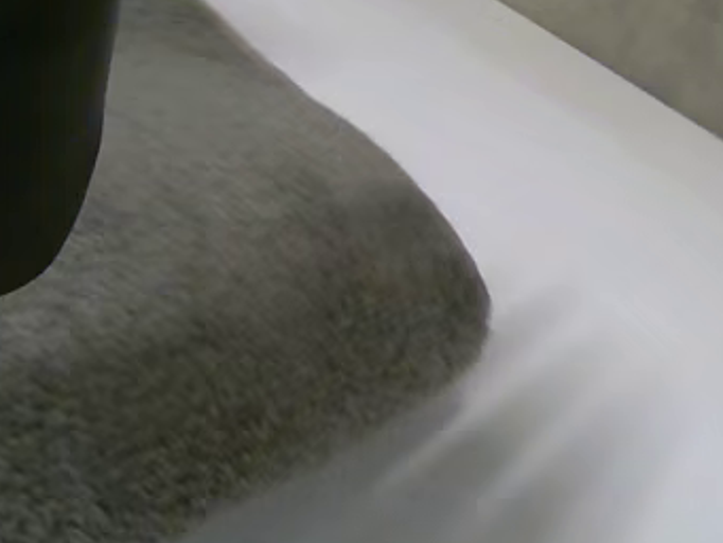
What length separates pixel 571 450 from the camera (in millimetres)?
290

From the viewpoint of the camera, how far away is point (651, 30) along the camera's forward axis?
0.643 m

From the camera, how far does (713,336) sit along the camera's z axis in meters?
0.372

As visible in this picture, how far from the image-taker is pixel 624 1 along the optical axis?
65.0 centimetres

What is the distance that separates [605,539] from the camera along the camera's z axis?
26.8 cm

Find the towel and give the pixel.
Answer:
(119, 344)

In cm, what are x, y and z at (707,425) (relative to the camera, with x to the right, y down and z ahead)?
(13.6, 6.1, 32.2)

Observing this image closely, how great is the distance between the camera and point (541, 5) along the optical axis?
2.278ft

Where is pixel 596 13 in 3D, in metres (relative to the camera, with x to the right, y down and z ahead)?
(0.197, -0.216, 0.667)

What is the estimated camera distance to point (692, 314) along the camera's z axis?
38.0 centimetres

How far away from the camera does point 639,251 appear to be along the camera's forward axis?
40.8cm
